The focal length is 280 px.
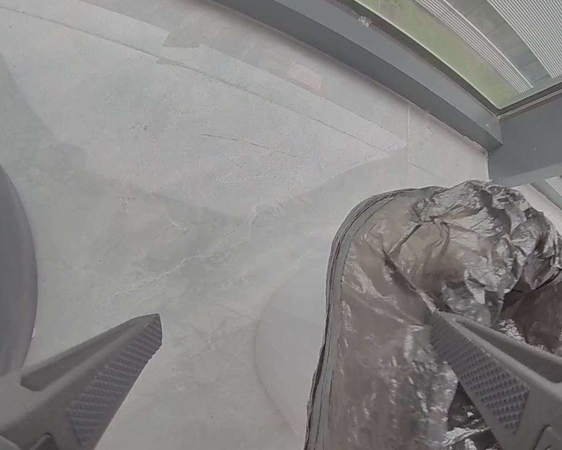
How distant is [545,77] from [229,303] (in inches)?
27.05

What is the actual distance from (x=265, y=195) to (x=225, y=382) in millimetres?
212

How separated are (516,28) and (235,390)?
66.8cm

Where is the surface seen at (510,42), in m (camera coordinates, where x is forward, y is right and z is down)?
(0.340, 0.404, -0.304)

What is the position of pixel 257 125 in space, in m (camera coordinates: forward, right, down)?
(0.336, -0.030, -0.121)

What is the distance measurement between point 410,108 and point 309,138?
9.33 inches

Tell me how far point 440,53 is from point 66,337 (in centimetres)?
68.4

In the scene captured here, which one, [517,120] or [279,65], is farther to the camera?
[517,120]

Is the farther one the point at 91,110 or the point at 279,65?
the point at 279,65

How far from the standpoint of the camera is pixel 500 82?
0.436m

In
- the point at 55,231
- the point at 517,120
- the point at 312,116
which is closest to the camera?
the point at 55,231

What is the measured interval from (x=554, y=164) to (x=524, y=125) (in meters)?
0.114

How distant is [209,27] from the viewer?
1.049ft

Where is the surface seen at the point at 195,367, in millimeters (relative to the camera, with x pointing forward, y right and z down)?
(283, -89, 151)

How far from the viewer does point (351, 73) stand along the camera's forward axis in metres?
0.406

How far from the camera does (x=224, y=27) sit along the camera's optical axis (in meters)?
0.327

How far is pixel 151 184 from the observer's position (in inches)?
11.14

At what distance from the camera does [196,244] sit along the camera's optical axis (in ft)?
0.972

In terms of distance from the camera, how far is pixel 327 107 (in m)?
0.381

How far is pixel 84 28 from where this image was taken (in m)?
0.256

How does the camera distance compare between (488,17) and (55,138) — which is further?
(488,17)

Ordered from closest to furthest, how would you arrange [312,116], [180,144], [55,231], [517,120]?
1. [55,231]
2. [180,144]
3. [312,116]
4. [517,120]

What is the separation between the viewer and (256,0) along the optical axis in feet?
1.025
